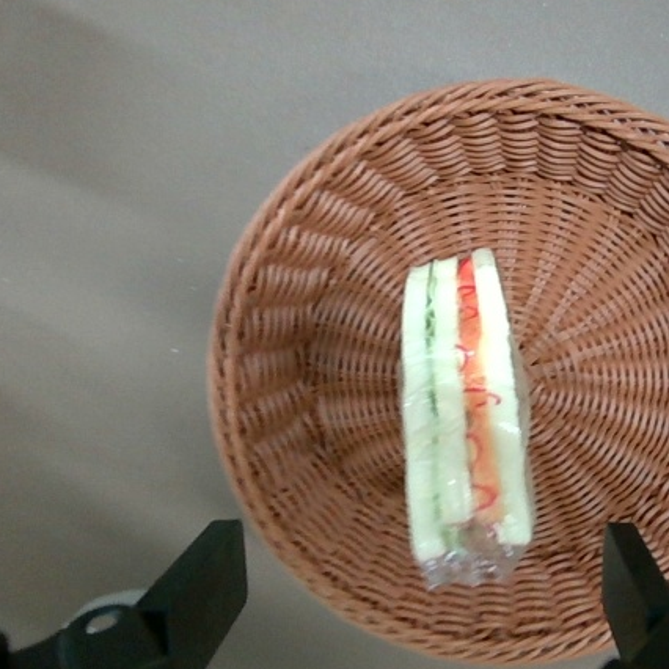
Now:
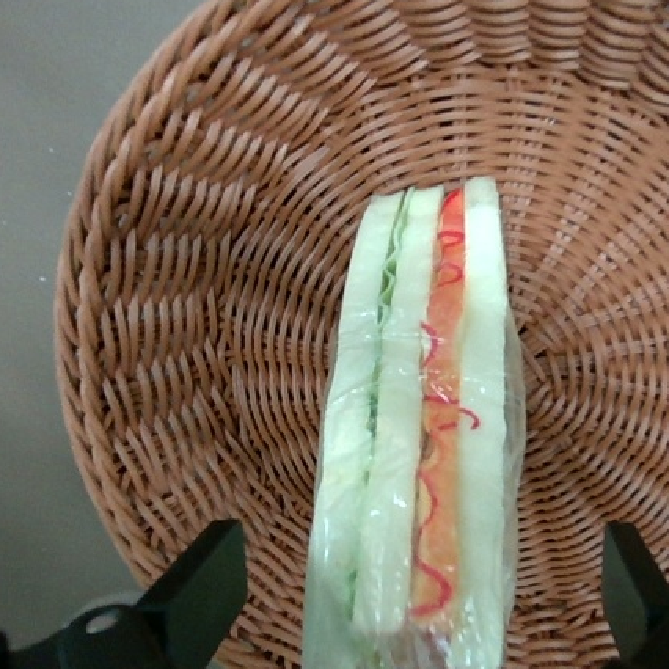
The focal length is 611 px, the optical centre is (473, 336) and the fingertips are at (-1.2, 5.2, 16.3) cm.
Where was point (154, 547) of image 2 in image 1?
[282, 526]
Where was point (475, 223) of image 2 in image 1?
[481, 279]
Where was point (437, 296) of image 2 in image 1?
[463, 327]
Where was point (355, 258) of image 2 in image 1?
[406, 309]
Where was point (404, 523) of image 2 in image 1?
[463, 460]
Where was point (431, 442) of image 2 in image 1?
[472, 415]
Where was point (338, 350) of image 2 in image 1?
[404, 368]
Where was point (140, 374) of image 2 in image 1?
[261, 406]
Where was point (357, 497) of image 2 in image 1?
[432, 449]
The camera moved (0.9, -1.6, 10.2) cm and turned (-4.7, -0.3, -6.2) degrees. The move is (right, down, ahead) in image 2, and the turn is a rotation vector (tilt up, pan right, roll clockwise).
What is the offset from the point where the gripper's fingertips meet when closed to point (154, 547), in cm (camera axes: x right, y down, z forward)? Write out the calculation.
Match in image 1: (282, 526)
Lens distortion: small
Without the rotation = (282, 526) rotated by (4.7, 0.3, 6.2) degrees = (273, 451)
Disparity in x = 273 − 154 = 119 px
Pixels from centre = 273 − 473 = -200 px
Depth = (focal length × move right − pixels from centre × move ahead) / disparity = (611 × 0.9 − (-200) × 10.2) / 119 = (549.9 − (-2040)) / 119 = 2589.9 / 119 = 21.8 cm
Right of the camera = (x − centre x) × depth / focal length = (154 − 473) × 21.8 / 611 = -11.4 cm
Down from the camera = (y − centre y) × depth / focal length = (547 − 336) × 21.8 / 611 = 7.5 cm
From the fingertips = (right, down, depth) − fingertips = (-11.4, 7.5, 21.8) − (-1.2, 5.2, 16.3) = (-10.2, 2.3, 5.5) cm
Between the fingers? no
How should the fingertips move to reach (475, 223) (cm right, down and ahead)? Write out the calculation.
Match in image 1: (481, 279)
Lens distortion: small
Without the rotation = (481, 279) rotated by (4.7, 0.3, 6.2) degrees = (493, 229)
Disparity in x = 493 − 475 = 18 px
Pixels from centre = 493 − 473 = 20 px
Depth = (focal length × move right − pixels from centre × move ahead) / disparity = (611 × 0.9 − 20 × 10.2) / 18 = (549.9 − 204) / 18 = 345.9 / 18 = 19.2 cm
Right of the camera = (x − centre x) × depth / focal length = (475 − 473) × 19.2 / 611 = 0.1 cm
Down from the camera = (y − centre y) × depth / focal length = (223 − 336) × 19.2 / 611 = -3.6 cm
From the fingertips = (right, down, depth) − fingertips = (0.1, -3.6, 19.2) − (-1.2, 5.2, 16.3) = (1.3, -8.8, 2.9) cm
Between the fingers? no
